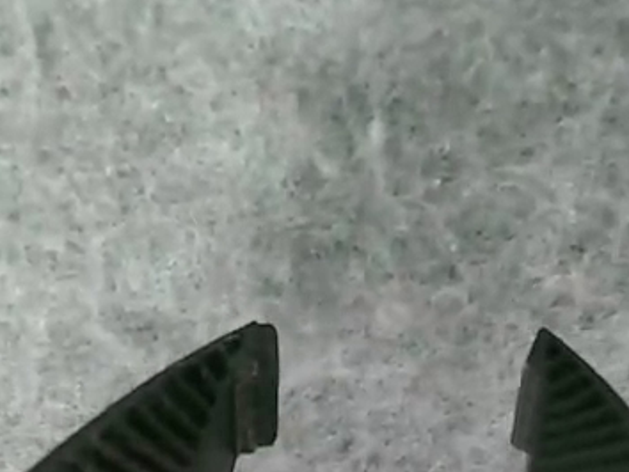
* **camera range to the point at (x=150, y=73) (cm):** 11.4
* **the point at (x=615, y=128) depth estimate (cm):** 11.5
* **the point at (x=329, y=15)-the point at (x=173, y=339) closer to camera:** point at (x=329, y=15)
